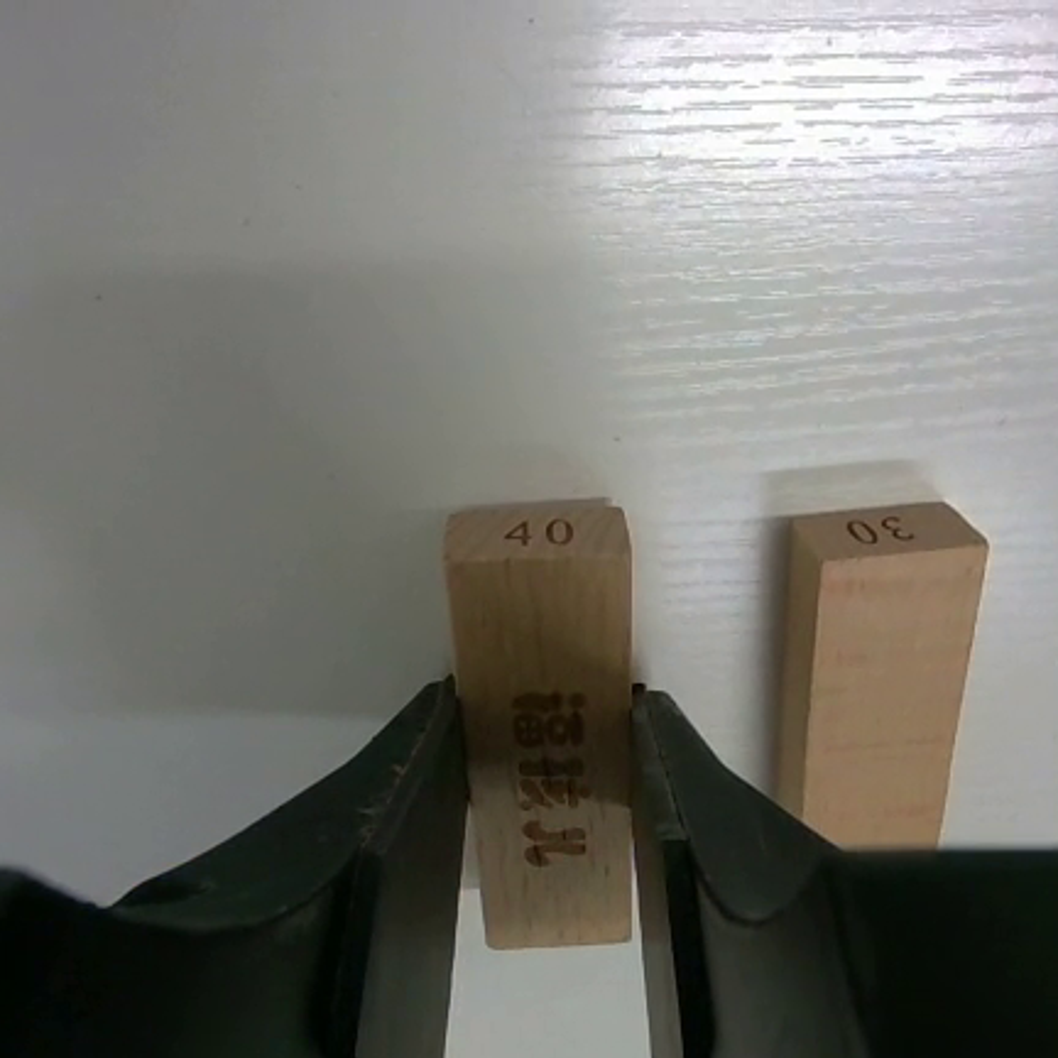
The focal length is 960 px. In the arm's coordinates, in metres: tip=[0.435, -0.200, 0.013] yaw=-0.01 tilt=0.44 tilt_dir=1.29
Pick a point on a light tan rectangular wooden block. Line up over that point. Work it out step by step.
Light tan rectangular wooden block: at (537, 574)
Where the gripper would land: (548, 708)
Gap right in the picture ~ -0.001 m
Gap up in the picture ~ 0.030 m
Picture right, in the arm's axes = (cos(yaw), sin(yaw)) = (cos(-0.01), sin(-0.01)) = (1.000, -0.010)
Picture up, in the arm's axes = (-sin(yaw), cos(yaw)) = (0.010, 1.000)
Move = gap right * picture right + gap up * picture up = -0.001 * (1.000, -0.010) + 0.030 * (0.010, 1.000) = (-0.001, 0.030) m
Target = tip + move = (0.435, -0.200) + (-0.001, 0.030) = (0.434, -0.170) m
Length of the move = sqrt((-0.001)**2 + 0.030**2) = 0.030 m
Lined up to begin with (within 0.02 m)? 0.030 >= 0.02, so no
